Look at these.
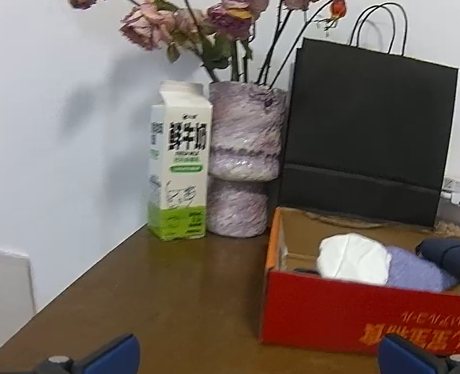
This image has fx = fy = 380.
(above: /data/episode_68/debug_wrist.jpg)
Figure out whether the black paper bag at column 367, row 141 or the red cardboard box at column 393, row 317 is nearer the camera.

The nearer one is the red cardboard box.

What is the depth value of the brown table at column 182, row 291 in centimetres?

39.4 cm.

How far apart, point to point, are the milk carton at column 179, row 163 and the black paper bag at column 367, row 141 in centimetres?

About 28.3 cm apart.

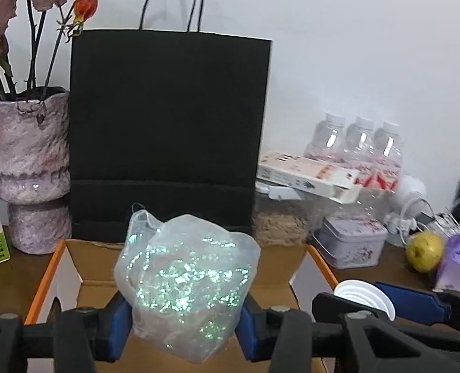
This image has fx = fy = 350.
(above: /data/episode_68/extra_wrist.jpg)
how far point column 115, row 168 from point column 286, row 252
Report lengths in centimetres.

25.5 cm

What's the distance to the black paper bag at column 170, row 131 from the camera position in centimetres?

Around 44.5 cm.

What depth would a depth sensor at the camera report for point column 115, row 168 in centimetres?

45.0 cm, roughly.

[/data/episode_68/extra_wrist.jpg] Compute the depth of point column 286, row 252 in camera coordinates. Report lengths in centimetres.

About 46.5 cm.

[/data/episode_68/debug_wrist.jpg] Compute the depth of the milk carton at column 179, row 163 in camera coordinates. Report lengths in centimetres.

It's about 54.1 cm away.

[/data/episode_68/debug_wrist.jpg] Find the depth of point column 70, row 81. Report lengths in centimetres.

I'd estimate 72.1 cm.

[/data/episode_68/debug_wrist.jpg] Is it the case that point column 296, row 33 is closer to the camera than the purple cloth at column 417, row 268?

no

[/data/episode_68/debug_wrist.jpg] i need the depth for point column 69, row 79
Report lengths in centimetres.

Roughly 72.1 cm from the viewpoint.

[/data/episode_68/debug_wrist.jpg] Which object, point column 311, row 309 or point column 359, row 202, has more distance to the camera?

Point column 359, row 202 is the more distant one.

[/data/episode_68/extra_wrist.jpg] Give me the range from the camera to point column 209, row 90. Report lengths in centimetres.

Roughly 43.3 cm.

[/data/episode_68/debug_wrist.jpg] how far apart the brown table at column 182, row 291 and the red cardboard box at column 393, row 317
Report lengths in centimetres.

It comes to 22.2 cm.

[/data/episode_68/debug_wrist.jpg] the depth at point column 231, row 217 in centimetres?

The depth is 59.2 cm.

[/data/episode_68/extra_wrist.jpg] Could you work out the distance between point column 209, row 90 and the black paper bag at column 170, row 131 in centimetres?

~7.3 cm

